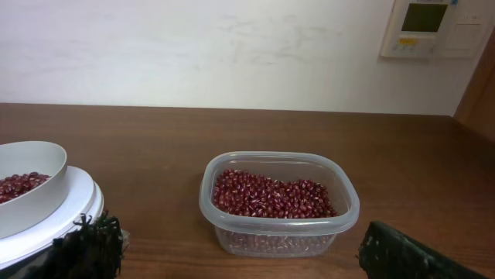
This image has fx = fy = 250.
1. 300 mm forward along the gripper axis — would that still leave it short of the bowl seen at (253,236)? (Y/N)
N
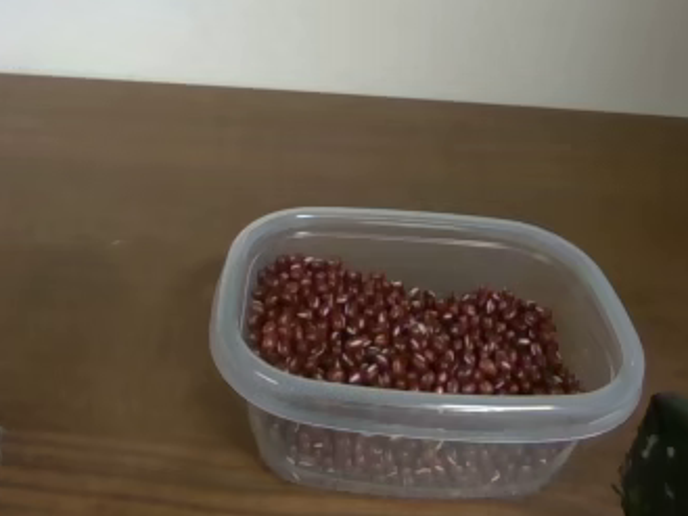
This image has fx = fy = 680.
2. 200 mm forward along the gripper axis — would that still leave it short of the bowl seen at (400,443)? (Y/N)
N
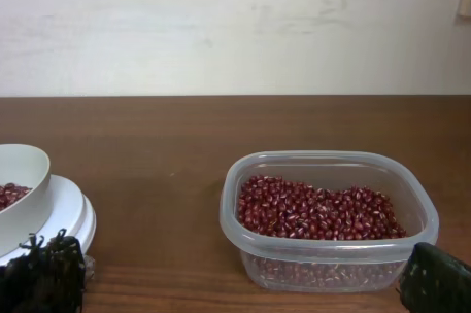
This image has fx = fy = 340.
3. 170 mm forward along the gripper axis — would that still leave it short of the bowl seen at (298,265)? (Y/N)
N
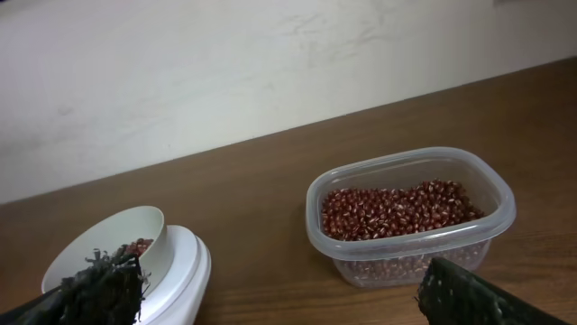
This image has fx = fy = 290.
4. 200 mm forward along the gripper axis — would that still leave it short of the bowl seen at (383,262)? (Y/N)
N
